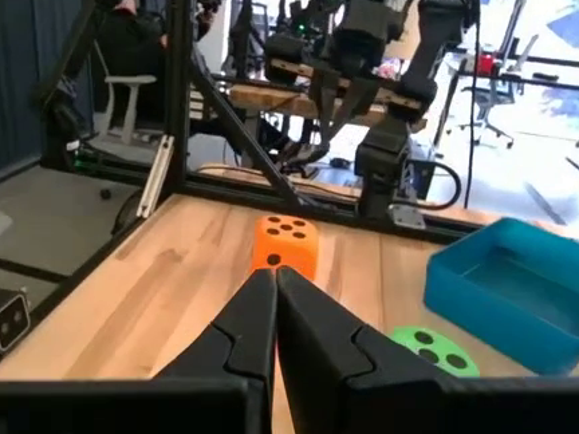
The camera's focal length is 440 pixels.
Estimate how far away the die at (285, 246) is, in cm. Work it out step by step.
True size ~ 7.6 cm
Opposite edges: (255, 242), (317, 251)
Size in the image = sqrt((317 - 255)**2 + (251 - 242)**2) = 63 px
Depth = focal length * true size / size in the image = 440 * 7.6 / 63 = 53.1 cm
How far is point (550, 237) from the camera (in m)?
0.647
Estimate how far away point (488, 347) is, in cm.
50.5
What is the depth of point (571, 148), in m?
4.040
